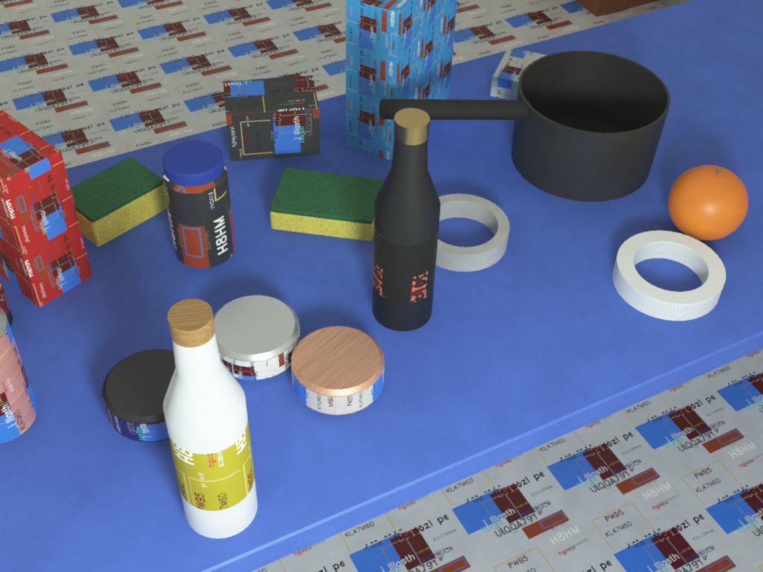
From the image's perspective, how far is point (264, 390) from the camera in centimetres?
91.7

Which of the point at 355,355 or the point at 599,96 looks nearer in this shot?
the point at 355,355

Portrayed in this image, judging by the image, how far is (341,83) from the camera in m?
2.385

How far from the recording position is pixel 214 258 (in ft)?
3.346

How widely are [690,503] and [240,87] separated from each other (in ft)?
3.128

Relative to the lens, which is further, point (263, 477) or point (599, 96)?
point (599, 96)

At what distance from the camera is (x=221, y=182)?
3.177ft

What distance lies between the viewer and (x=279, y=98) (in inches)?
44.97

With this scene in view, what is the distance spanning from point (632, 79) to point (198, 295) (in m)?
0.571

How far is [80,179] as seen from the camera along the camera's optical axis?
3.722ft

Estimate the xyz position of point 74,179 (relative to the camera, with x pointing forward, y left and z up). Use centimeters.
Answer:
(113.4, 35.2, 12.2)

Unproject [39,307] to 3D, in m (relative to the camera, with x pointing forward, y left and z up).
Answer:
(0.986, 0.340, -0.021)

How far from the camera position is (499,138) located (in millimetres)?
1209

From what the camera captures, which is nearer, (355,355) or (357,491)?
(357,491)

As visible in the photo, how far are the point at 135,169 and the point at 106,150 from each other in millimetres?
1155

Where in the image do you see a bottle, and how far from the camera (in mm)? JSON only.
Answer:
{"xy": [208, 427], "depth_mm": 708}

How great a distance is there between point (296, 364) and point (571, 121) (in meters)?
0.536

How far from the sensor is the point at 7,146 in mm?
913

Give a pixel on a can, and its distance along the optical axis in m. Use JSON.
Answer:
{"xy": [256, 337], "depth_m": 0.918}
